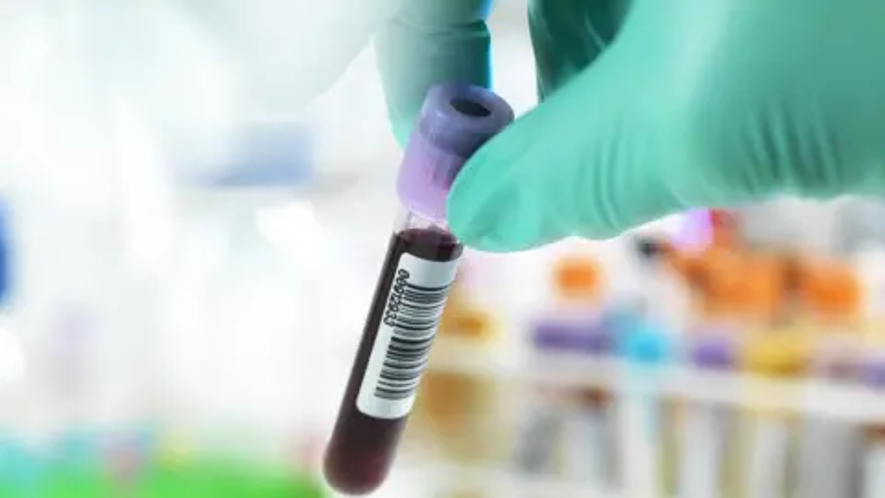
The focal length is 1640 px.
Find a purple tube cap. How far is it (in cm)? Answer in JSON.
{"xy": [447, 142], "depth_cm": 29.6}
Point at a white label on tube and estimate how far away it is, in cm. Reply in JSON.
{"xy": [404, 336], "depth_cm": 30.9}
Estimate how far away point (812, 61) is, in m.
0.255
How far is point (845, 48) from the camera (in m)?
0.253
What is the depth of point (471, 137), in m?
0.297
